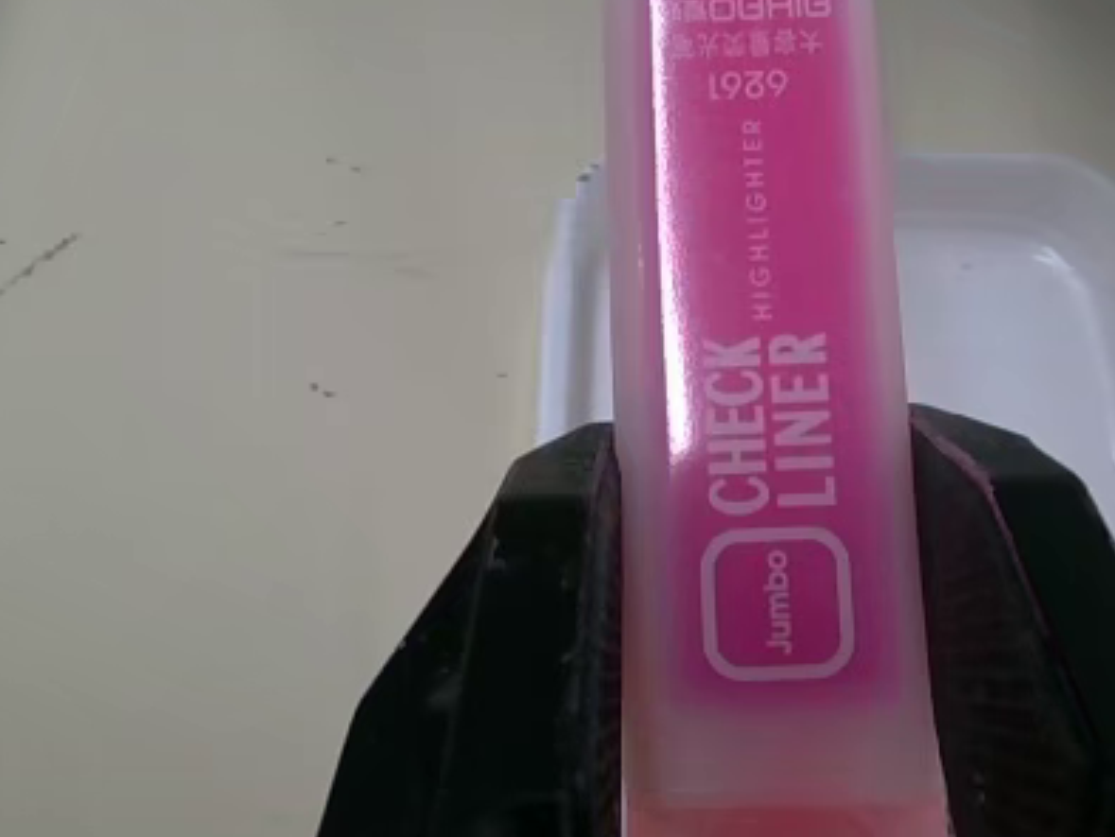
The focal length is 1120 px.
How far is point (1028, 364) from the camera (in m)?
0.167
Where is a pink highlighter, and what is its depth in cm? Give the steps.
Position in the image: (790, 824)
Endpoints: (623, 464), (909, 458)
Size in pixels = √((909 - 623)² + (464 - 458)²) = 286 px
True size ≈ 2.3 cm
Depth = focal length × true size / size in pixels = 1120 × 2.3 / 286 = 9.0 cm
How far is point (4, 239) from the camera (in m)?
0.161
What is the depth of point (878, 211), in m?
0.094
